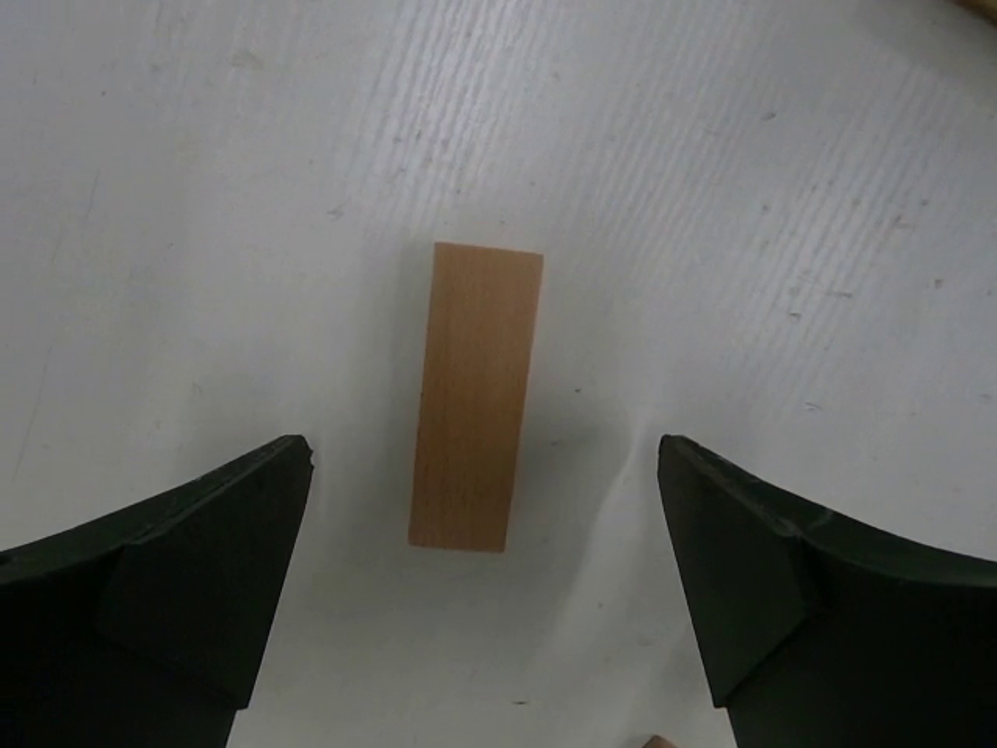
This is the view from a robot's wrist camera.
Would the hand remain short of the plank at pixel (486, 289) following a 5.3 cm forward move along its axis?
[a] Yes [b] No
b
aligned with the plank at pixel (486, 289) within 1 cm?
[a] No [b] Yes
a
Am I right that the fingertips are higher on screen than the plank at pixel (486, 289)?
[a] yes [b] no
b
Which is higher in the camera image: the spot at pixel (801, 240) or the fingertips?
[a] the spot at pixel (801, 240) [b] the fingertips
a
